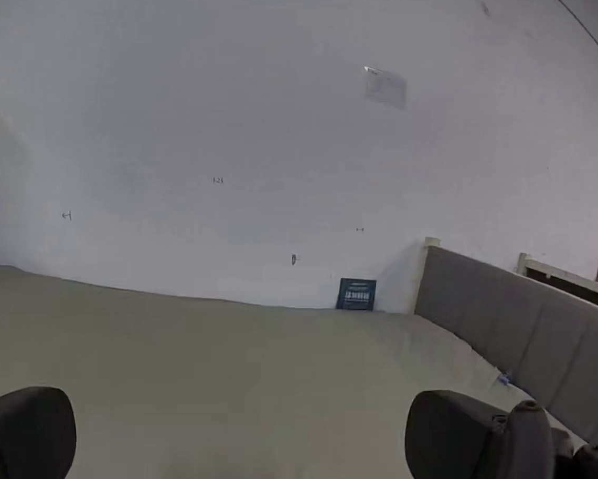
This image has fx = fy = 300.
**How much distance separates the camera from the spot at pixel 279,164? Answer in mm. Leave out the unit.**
1143

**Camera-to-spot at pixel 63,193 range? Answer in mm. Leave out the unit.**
962

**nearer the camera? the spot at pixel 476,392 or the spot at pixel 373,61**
spot at pixel 476,392

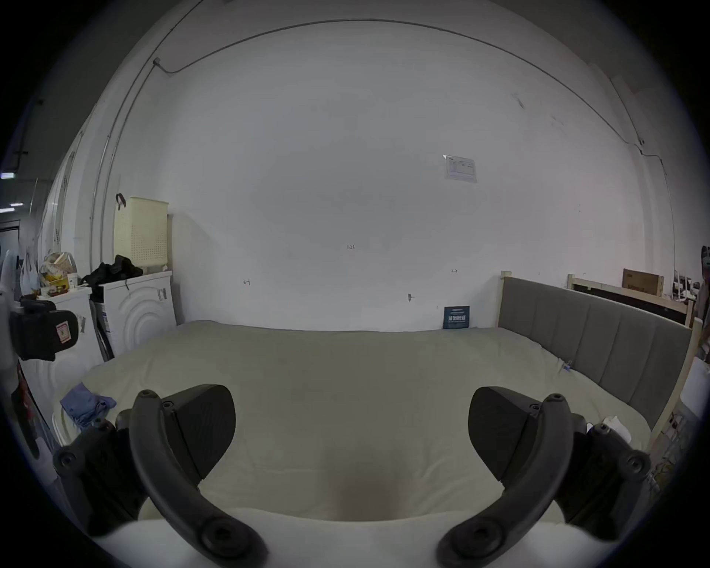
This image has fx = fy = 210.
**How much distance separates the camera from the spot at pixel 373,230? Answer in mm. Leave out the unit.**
1124

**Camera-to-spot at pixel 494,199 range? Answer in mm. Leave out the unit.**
1063

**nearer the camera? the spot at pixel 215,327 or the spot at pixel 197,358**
spot at pixel 197,358

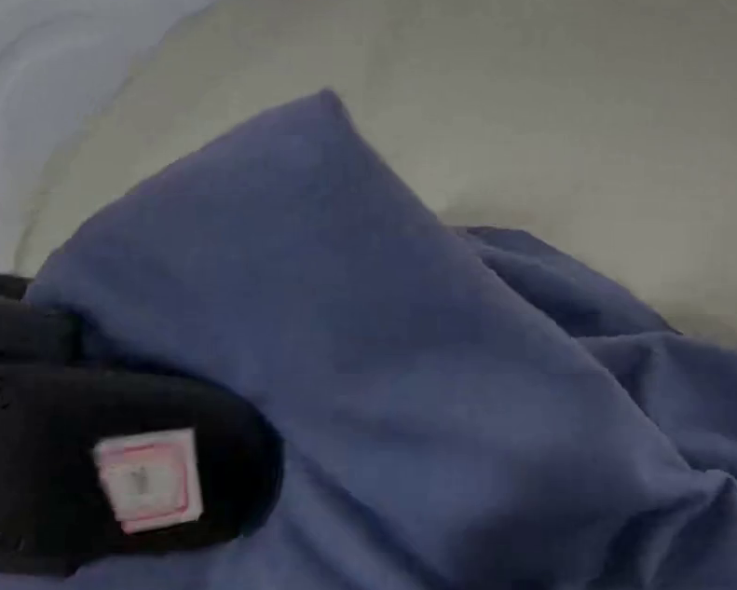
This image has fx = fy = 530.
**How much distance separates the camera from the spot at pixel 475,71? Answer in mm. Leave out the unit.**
261

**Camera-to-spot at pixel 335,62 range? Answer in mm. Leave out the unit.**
325

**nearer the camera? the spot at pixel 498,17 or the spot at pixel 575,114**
spot at pixel 575,114

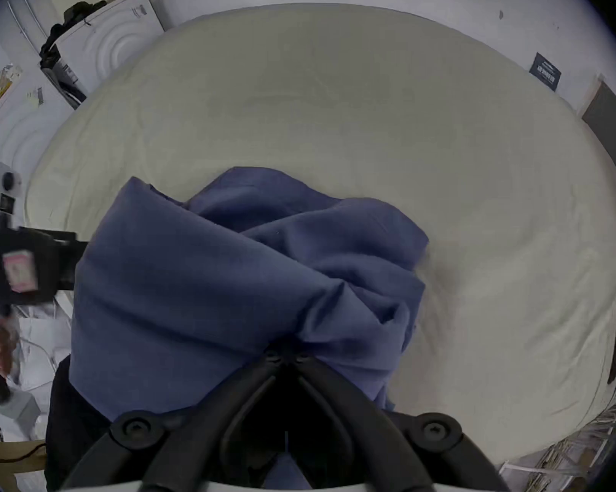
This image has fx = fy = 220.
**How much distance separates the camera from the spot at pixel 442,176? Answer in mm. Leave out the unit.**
151

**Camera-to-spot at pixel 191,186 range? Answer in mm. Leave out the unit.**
158

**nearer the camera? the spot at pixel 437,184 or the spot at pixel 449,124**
spot at pixel 437,184

